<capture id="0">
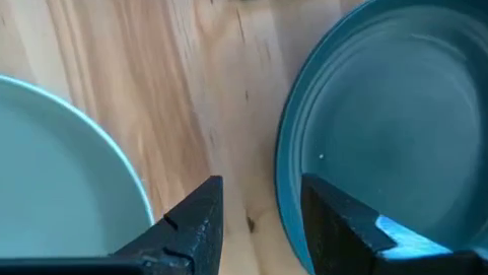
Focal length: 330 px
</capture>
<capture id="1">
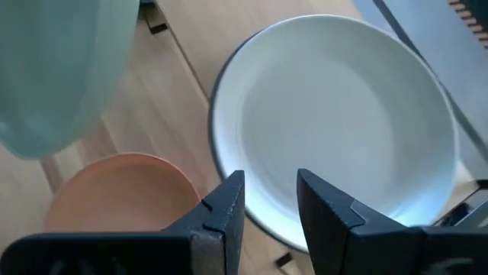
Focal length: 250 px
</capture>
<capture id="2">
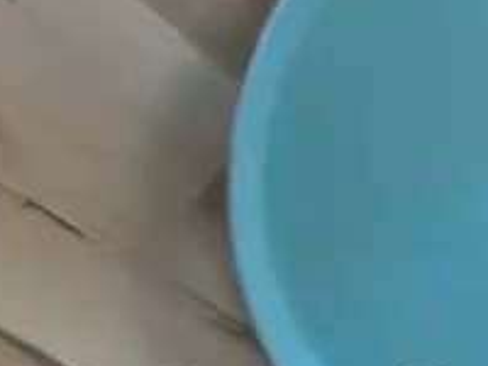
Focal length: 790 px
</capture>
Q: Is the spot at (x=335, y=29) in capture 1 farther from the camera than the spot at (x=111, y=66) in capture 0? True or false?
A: True
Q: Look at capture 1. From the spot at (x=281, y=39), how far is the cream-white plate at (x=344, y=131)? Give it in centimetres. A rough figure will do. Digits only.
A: 9
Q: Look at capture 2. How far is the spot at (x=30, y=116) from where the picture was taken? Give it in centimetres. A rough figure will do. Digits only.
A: 20
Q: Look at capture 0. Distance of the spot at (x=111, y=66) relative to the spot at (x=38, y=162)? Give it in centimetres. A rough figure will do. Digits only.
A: 7
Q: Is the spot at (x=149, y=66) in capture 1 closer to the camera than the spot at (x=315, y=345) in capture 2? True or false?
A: False
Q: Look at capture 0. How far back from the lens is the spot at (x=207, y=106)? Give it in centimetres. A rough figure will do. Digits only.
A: 19
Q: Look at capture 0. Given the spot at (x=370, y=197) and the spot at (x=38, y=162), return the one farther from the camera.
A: spot at (x=370, y=197)
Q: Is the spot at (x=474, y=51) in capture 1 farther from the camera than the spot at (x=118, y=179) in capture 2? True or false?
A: True
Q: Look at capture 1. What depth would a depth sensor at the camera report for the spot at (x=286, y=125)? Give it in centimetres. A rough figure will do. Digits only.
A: 21
